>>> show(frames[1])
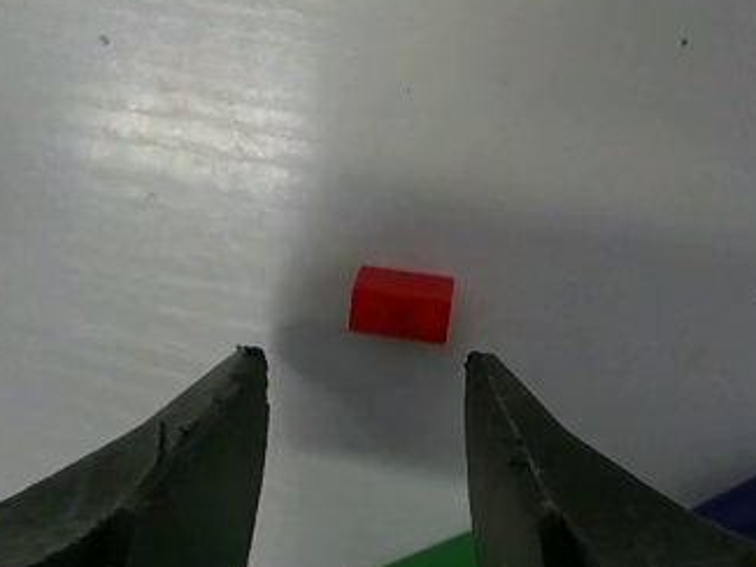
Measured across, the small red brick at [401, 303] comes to 0.01 meters.
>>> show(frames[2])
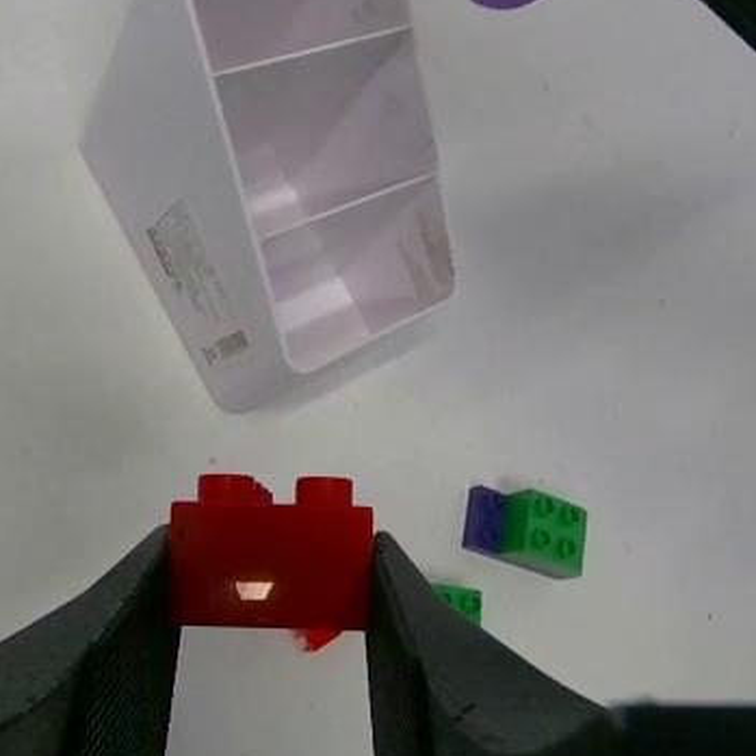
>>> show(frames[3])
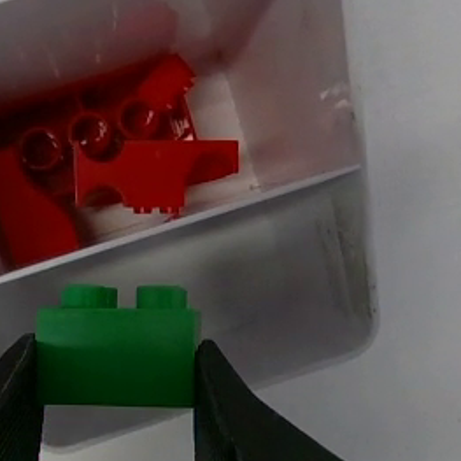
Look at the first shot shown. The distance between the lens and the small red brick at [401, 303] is 0.15 meters.
